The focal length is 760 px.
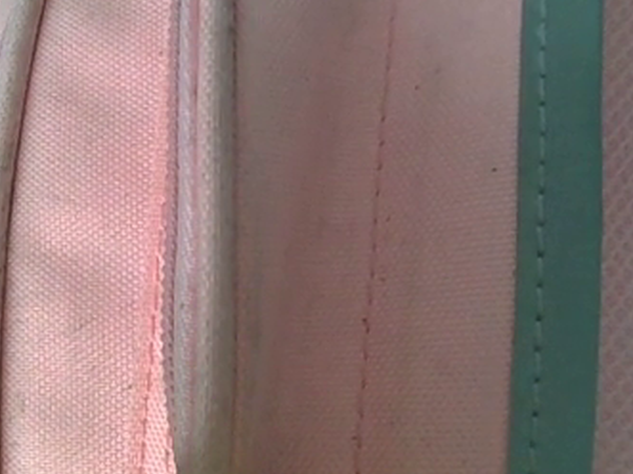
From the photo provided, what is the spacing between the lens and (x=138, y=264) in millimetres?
113

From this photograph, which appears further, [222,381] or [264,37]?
[264,37]

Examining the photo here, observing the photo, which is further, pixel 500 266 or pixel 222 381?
pixel 500 266

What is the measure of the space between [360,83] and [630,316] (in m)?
0.05

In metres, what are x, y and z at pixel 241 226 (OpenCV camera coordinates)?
(-0.010, -0.001, 0.095)

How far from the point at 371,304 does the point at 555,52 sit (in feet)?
0.14

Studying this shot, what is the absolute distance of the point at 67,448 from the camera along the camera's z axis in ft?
0.36

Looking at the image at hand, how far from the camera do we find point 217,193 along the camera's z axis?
0.292 feet

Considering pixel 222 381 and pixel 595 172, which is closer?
pixel 222 381

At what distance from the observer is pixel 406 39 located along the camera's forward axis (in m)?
0.12

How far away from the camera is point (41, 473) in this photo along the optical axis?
0.11 m

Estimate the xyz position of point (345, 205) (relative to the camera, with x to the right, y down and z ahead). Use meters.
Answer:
(0.004, -0.005, 0.116)

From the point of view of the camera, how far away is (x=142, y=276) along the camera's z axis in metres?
0.11

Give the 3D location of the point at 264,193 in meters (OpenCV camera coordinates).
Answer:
(-0.007, -0.006, 0.104)

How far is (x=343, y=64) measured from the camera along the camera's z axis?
0.389 ft

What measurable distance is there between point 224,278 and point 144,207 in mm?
33

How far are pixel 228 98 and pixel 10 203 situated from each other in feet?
0.16

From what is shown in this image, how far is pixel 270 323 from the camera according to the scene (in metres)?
0.10

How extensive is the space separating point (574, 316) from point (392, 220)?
0.03 metres

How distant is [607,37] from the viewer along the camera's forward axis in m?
0.11
